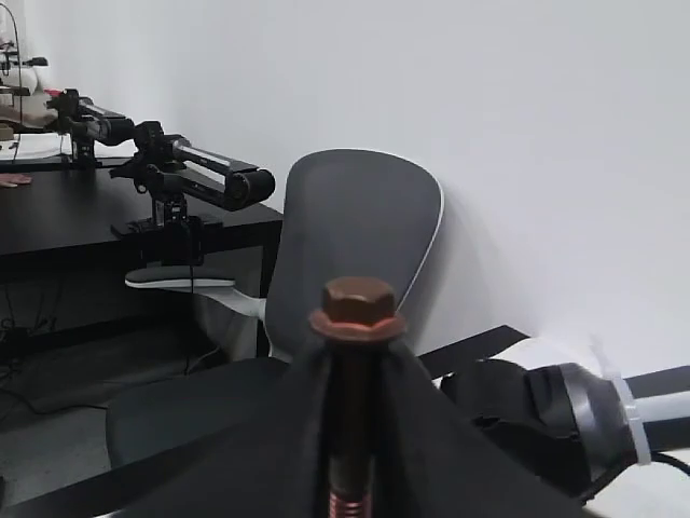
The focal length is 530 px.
From where the picture was taken, point x=206, y=44 is about 1.7m away.
The distance between the lens and the copper-coloured bolt located at x=356, y=325 is 0.1m.
Between point x=499, y=63 and point x=14, y=151, the one closer to the camera is point x=499, y=63.
Between point x=235, y=245 and point x=484, y=136, the one lying at greater depth is point x=235, y=245.
By my estimate, point x=228, y=57 is 1.6m from the camera.
Measured from the camera, point x=87, y=287 is 2.4m away.
